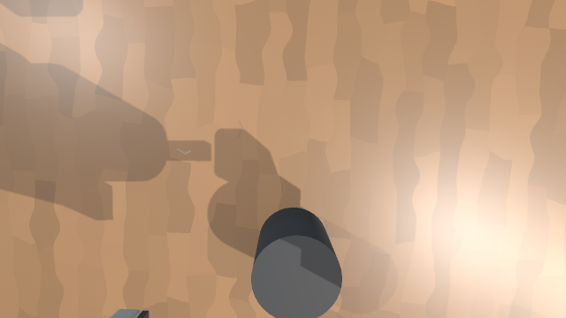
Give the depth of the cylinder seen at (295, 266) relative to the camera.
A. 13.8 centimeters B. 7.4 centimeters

A. 13.8 centimeters

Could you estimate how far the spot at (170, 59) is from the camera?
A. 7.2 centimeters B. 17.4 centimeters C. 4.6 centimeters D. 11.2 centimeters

B. 17.4 centimeters

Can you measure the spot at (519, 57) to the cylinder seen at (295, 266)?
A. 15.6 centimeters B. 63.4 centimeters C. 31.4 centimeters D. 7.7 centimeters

A. 15.6 centimeters

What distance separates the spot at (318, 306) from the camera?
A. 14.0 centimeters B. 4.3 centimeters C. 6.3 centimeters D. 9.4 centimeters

A. 14.0 centimeters

